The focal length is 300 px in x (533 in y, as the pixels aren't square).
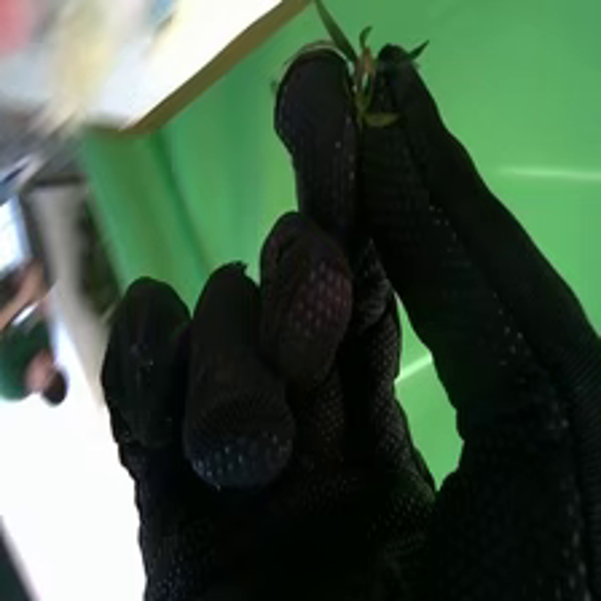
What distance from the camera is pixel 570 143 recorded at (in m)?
0.42

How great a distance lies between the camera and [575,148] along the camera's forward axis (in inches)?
16.57

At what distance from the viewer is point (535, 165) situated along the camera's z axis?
0.44 meters

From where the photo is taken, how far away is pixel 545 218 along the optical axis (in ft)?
1.46

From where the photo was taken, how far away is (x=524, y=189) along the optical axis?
443 mm

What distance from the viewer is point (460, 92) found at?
44.0cm
